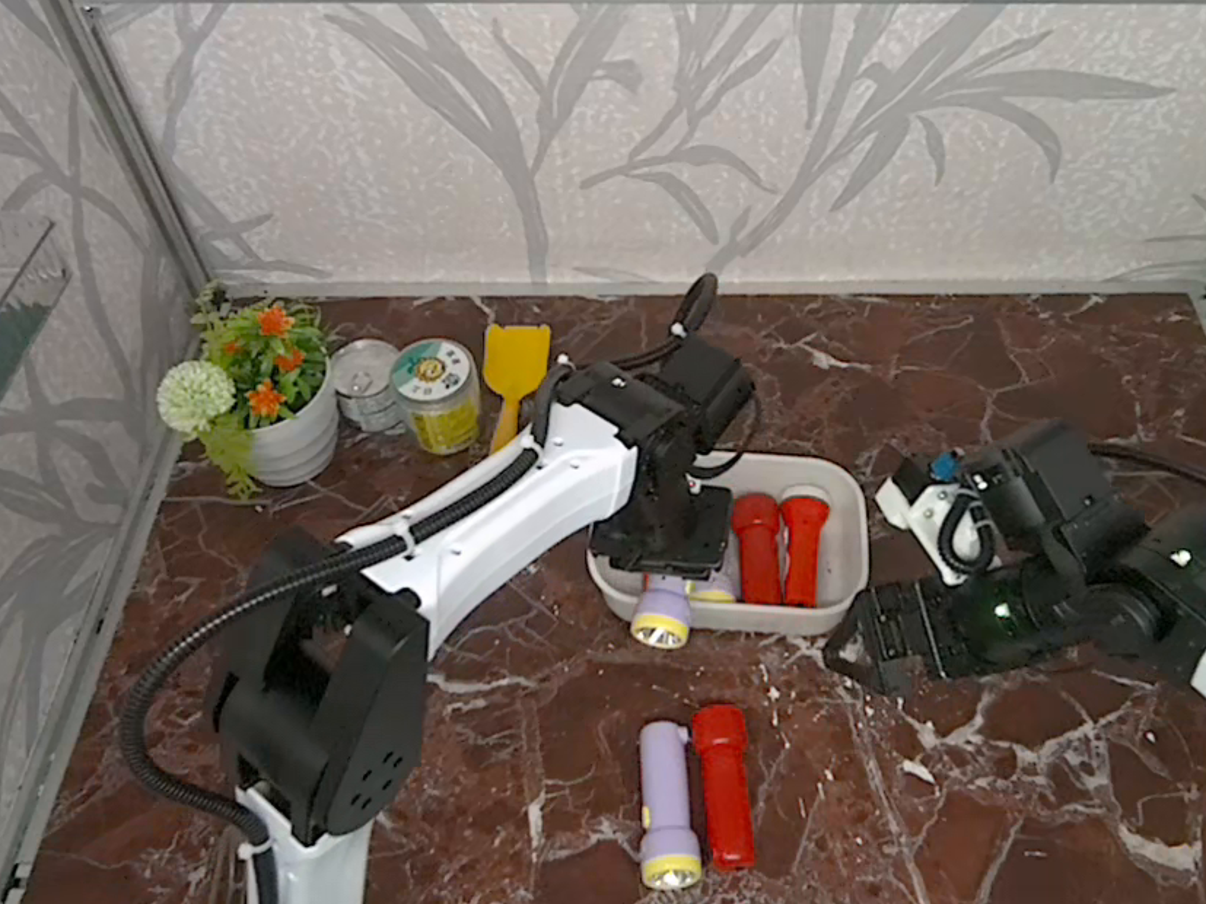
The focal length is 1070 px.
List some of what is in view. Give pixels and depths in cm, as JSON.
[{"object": "potted orange flower plant", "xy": [260, 395], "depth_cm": 96.9}]
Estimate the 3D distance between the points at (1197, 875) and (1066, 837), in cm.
10.0
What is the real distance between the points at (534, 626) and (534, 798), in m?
0.15
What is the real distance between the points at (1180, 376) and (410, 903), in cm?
91.8
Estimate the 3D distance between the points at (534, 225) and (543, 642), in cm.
48.4
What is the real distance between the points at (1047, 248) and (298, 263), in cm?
87.2
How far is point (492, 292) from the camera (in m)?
1.26
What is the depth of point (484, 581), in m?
0.56
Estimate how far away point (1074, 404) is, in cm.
115.7
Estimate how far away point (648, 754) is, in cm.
86.9
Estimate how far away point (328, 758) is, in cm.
49.5
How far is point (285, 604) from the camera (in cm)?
50.1
